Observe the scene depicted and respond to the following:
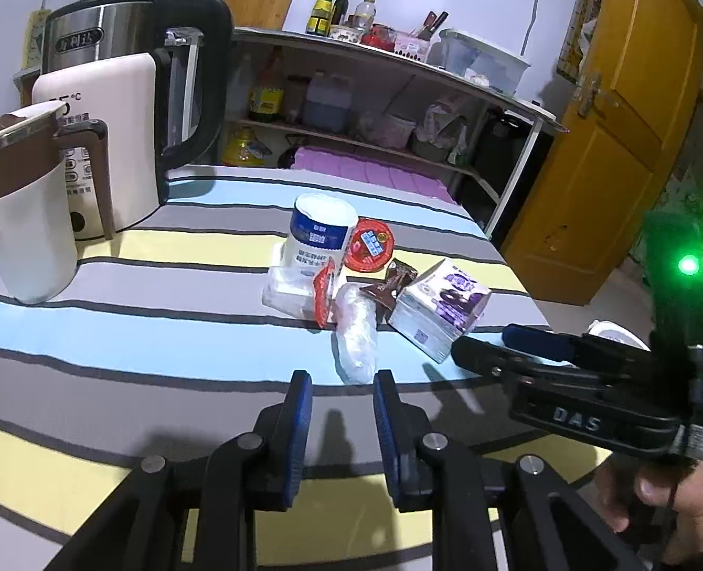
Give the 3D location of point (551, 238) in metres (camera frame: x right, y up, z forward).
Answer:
(0.792, 0.192, 1.093)

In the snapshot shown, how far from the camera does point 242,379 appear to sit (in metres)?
0.173

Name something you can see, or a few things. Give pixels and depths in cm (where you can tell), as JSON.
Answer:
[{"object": "electric kettle", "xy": [138, 128], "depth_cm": 20.6}, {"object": "white canister", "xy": [320, 236], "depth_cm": 21.4}, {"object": "purple juice carton", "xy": [440, 304], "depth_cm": 21.2}, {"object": "orange door", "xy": [611, 138]}, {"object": "tissue pack", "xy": [289, 290], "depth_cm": 23.5}, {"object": "brown wrapper", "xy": [394, 286]}]

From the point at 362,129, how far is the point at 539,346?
1051 millimetres

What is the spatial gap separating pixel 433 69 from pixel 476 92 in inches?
7.62

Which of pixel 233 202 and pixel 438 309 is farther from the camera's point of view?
pixel 233 202

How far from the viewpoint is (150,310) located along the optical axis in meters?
0.188

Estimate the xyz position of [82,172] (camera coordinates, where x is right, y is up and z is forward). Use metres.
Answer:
(-0.219, 0.095, 0.183)

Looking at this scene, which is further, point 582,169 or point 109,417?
point 582,169

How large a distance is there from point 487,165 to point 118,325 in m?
1.271

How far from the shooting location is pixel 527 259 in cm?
114.7

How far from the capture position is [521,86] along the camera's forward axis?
105.5cm

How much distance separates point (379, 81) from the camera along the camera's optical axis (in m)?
1.062

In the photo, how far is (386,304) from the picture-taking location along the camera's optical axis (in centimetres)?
22.0

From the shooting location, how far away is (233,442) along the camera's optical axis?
0.076m

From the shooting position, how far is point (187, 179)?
32.5 centimetres

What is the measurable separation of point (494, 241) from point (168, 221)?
3.813 ft

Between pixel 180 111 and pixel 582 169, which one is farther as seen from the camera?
pixel 582 169
